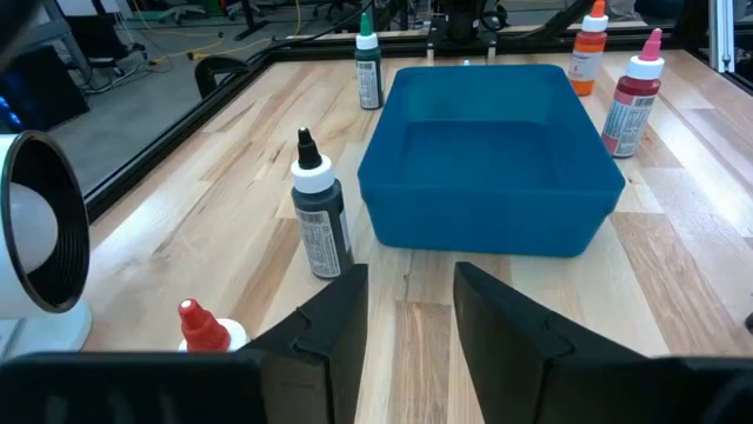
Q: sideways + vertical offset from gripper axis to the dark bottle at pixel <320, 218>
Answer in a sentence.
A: You'd move 51mm to the left and 36mm down.
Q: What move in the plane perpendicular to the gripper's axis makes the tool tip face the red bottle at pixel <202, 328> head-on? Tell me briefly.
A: 73mm to the left and 29mm down.
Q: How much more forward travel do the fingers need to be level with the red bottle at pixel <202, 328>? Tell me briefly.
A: Approximately 17mm.
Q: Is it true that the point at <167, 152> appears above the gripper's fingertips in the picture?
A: Yes.
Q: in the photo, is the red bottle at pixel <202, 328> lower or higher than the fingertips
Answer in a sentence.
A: The red bottle at pixel <202, 328> is lower in the photo.
